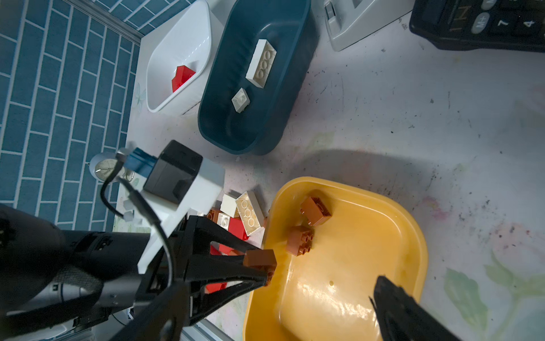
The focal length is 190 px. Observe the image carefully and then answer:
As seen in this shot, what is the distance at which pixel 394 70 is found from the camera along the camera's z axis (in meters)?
0.24

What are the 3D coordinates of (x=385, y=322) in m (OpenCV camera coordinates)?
(0.049, 0.061, 0.087)

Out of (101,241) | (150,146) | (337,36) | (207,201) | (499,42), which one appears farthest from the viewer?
(150,146)

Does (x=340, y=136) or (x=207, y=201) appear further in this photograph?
(x=340, y=136)

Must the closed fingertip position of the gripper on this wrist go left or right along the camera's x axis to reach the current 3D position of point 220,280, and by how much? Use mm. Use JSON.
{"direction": "left", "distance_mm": 45}

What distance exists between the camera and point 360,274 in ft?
0.78

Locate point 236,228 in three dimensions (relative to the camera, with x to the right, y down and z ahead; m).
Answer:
(-0.071, 0.084, 0.340)

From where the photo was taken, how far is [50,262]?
125 mm

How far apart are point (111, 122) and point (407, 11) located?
2.940ft

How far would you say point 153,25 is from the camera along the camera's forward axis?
67.4cm

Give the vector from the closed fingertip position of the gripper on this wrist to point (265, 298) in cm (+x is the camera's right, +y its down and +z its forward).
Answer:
(-1.5, 10.6, 17.2)

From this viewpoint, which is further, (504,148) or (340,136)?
(340,136)

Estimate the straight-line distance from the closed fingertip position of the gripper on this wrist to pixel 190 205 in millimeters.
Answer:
80

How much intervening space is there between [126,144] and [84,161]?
132 millimetres

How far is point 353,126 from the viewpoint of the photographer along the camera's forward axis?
0.869 ft

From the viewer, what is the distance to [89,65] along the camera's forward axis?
25.23 inches

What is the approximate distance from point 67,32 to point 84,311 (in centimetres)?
84.2

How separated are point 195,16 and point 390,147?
1.576 ft

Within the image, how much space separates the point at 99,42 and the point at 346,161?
90.4 centimetres

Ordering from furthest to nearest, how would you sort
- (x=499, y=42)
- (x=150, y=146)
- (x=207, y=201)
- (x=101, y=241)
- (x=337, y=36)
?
(x=150, y=146) → (x=337, y=36) → (x=499, y=42) → (x=101, y=241) → (x=207, y=201)

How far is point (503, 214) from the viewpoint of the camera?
182 mm

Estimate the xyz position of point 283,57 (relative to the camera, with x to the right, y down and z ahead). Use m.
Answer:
(0.011, -0.199, 0.339)

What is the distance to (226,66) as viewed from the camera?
35.6cm

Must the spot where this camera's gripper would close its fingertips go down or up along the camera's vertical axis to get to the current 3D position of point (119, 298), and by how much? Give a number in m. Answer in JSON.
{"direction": "down", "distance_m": 0.036}

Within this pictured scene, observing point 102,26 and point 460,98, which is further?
point 102,26

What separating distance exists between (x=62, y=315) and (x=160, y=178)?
0.13 m

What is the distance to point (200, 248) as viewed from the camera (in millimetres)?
187
